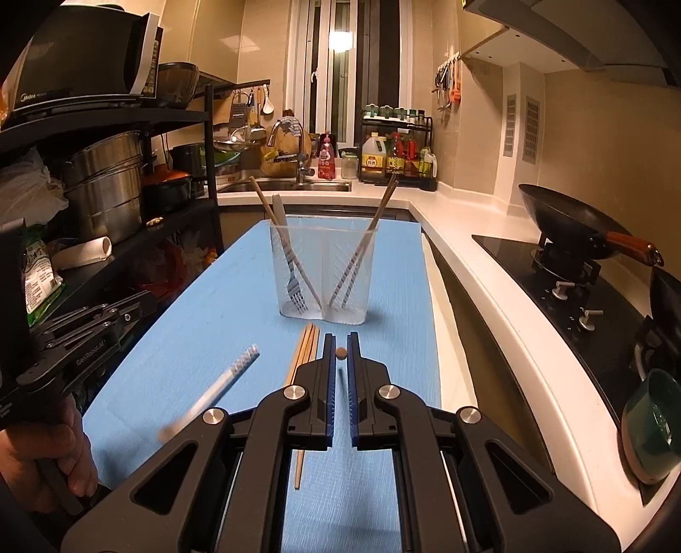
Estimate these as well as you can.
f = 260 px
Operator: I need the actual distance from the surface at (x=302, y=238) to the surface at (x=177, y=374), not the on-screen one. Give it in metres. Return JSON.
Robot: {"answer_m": 0.257}
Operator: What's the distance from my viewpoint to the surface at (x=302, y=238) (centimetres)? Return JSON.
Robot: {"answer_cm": 34.7}
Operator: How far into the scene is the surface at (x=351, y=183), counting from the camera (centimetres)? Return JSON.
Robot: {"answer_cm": 130.6}
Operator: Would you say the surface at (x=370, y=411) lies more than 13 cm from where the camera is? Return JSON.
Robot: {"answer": false}
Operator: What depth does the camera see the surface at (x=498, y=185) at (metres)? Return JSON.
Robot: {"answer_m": 0.983}
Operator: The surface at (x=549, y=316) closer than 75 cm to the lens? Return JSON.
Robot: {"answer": true}
